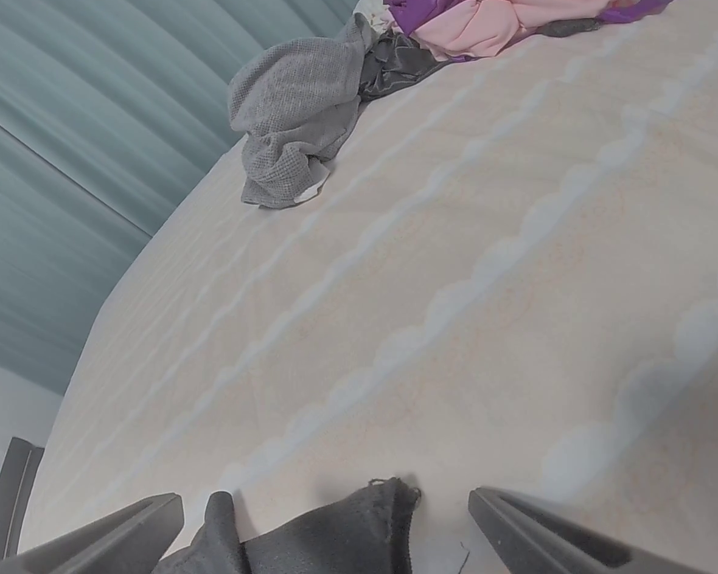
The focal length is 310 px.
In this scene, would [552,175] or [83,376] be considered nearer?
[552,175]

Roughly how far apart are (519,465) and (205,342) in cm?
24.7

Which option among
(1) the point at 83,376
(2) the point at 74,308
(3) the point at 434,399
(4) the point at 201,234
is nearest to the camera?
(3) the point at 434,399

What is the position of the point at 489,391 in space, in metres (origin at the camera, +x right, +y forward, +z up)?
(0.046, 0.103, -0.035)

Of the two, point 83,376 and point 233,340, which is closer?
point 233,340

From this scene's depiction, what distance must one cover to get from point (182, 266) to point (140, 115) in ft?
3.834

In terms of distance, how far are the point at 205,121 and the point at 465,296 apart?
149.7cm

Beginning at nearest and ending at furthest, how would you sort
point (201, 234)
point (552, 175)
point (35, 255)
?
point (552, 175) → point (201, 234) → point (35, 255)

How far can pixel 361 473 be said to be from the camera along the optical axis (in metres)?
0.108

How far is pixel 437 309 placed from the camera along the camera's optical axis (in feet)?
0.447

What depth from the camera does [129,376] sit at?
0.340 meters

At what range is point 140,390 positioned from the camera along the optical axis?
28.7cm

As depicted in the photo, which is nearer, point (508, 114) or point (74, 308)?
point (508, 114)

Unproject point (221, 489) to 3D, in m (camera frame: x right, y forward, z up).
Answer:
(-0.074, 0.140, -0.110)

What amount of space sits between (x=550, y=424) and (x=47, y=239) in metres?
1.987

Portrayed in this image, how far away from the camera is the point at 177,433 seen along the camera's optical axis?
19.5cm

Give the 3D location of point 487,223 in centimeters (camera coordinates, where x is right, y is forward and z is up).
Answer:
(6.1, 14.9, 3.1)

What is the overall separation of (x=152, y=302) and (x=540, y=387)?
552 millimetres

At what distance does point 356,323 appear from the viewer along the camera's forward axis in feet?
0.521

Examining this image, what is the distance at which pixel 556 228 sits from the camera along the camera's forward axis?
0.125 meters

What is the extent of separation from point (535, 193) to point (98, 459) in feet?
1.598

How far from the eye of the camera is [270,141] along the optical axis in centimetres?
27.5

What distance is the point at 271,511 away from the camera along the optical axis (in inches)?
4.56
